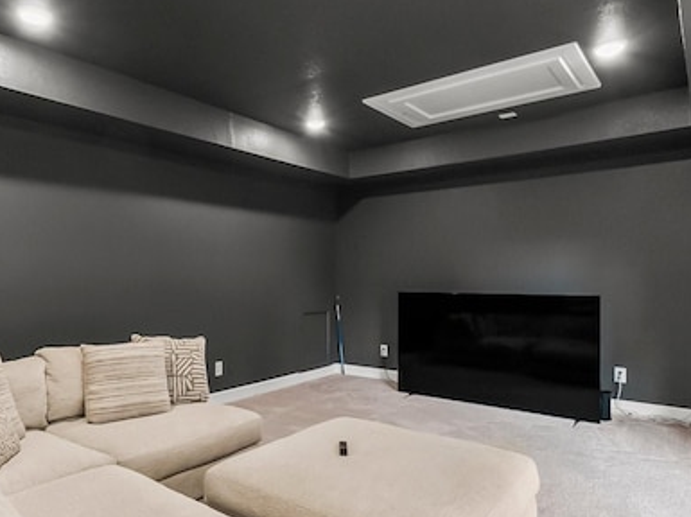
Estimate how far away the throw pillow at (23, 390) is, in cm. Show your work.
Edge pixels: (22, 357), (37, 428)
Actual size ≈ 38.1 cm
Size in pixels = √((37 - 22)² + (428 - 357)²) = 73 px
Focal length ≈ 520 px
Distance from the camera = focal length × actual size / size in pixels = 520 × 38.1 / 73 = 271.4 cm
